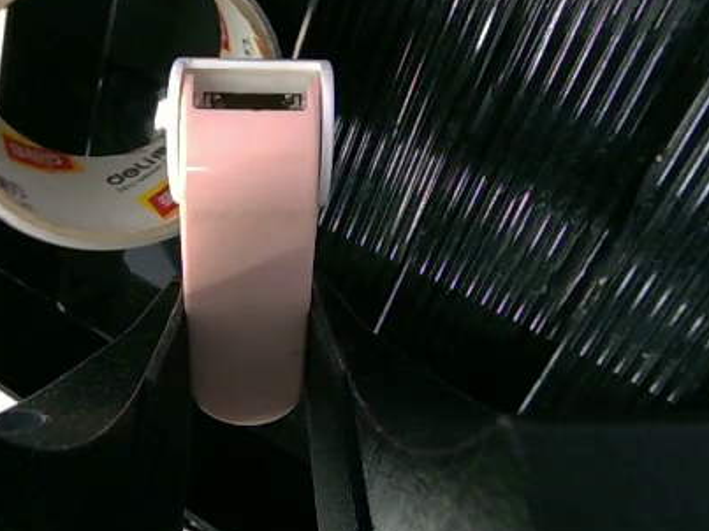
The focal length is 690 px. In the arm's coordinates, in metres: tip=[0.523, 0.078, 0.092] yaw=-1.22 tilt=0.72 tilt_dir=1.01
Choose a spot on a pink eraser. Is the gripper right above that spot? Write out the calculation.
Pink eraser: pixel (247, 220)
Spot straight below the gripper: (364, 178)
Error right in the picture ≈ 0.014 m, after correcting for the viewing angle (in raw pixels, the point is left of the landing spot)
Error up in the picture ≈ 0.024 m, after correcting for the viewing angle (in raw pixels, the point is below the landing spot)
Picture right, in the arm's axes = (cos(yaw), sin(yaw)) = (cos(-1.22), sin(-1.22)) = (0.344, -0.939)
Picture up, in the arm's axes = (-sin(yaw), cos(yaw)) = (0.939, 0.344)
Move = error right × picture right + error up × picture up = 0.014 × (0.344, -0.939) + 0.024 × (0.939, 0.344) = (0.027, -0.005) m
New position = tip + move = (0.523, 0.078) + (0.027, -0.005) = (0.550, 0.073) m
Distance to move = √(0.027² + (-0.005)²) = 0.027 m
Lined up (within 0.02 m)? 0.027 ≥ 0.02, so no
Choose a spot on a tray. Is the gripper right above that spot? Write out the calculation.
Tray: pixel (525, 106)
Spot straight below the gripper: (364, 178)
Error right in the picture ≈ 0.043 m
Error up in the picture ≈ 0.026 m
Picture right, in the arm's axes = (cos(yaw), sin(yaw)) = (cos(-1.22), sin(-1.22)) = (0.344, -0.939)
Picture up, in the arm's axes = (-sin(yaw), cos(yaw)) = (0.939, 0.344)
Move = error right × picture right + error up × picture up = 0.043 × (0.344, -0.939) + 0.026 × (0.939, 0.344) = (0.039, -0.031) m
New position = tip + move = (0.523, 0.078) + (0.039, -0.031) = (0.562, 0.047) m
Distance to move = √(0.039² + (-0.031)²) = 0.050 m
Lined up (within 0.02 m)? 0.050 ≥ 0.02, so no
